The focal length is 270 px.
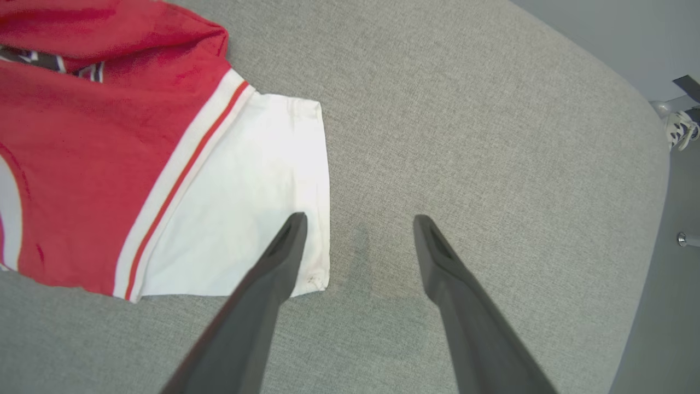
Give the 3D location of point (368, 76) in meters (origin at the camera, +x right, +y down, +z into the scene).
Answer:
(0.015, -0.090, 0.204)

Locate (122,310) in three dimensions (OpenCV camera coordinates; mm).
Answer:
(-149, 76, 173)

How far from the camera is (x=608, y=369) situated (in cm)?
22.6

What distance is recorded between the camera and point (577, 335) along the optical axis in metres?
0.222

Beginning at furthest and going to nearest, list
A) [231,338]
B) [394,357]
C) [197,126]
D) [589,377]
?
[589,377] > [394,357] > [197,126] > [231,338]

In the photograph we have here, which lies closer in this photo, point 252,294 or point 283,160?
point 252,294

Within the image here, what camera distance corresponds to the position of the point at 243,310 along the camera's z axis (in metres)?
0.066

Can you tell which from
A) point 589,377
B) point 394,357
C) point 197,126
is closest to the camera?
point 197,126

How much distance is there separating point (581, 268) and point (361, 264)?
0.637ft

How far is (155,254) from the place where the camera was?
0.563ft

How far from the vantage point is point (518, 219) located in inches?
8.48

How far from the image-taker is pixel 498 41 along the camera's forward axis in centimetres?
23.2

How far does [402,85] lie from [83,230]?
239mm

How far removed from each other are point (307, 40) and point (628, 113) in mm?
315

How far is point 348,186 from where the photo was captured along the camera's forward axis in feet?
0.635

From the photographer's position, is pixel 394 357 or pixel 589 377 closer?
pixel 394 357

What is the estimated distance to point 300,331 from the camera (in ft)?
0.611

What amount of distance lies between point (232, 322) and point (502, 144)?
23.0 cm

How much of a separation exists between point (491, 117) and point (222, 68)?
8.05 inches

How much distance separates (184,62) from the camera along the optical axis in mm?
171

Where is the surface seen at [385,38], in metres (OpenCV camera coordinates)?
(0.029, -0.124, 0.211)

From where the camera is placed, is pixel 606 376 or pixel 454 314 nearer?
pixel 454 314

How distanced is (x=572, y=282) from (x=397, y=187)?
17.4 centimetres
